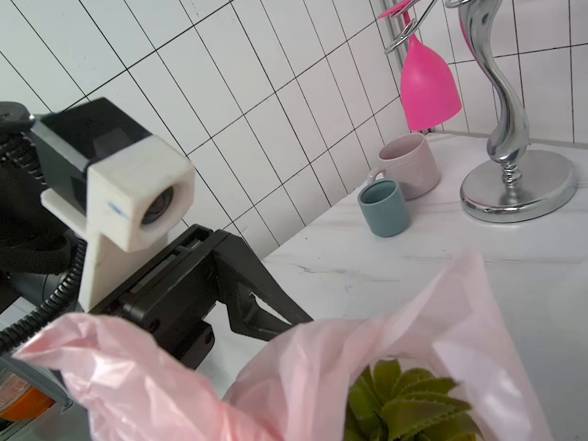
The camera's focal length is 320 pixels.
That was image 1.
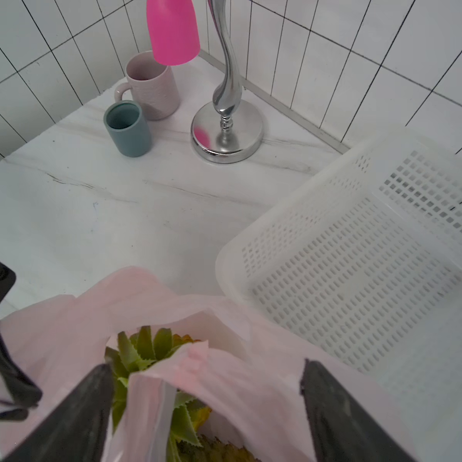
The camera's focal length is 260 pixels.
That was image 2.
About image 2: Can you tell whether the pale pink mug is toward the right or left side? Left.
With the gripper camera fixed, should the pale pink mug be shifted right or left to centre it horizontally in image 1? Left.
